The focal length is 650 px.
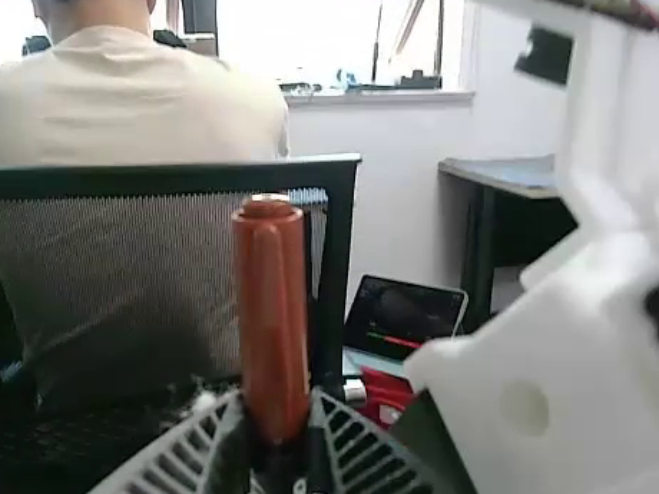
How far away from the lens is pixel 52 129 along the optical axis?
0.740 m

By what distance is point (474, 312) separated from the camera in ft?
7.510

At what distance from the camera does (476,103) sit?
2.367m

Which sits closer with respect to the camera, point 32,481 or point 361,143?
point 32,481

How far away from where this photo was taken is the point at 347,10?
7.298 ft

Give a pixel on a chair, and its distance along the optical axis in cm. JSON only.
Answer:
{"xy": [125, 292], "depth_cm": 71.5}

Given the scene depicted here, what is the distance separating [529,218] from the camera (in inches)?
86.95

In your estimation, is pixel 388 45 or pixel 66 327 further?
pixel 388 45

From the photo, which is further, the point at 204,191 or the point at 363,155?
the point at 363,155

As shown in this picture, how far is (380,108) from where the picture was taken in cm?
227.8

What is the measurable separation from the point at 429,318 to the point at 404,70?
121.8 cm

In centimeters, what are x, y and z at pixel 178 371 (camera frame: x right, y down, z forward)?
(-18.2, 15.0, 76.5)

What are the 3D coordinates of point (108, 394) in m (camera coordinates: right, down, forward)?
(-0.263, 0.175, 0.750)

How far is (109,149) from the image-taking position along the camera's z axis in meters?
0.753

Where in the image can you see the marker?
(271, 311)

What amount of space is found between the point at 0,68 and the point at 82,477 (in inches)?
19.41

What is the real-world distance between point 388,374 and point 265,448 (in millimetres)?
1206

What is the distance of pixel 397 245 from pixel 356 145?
40.4 cm

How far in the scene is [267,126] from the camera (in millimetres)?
829
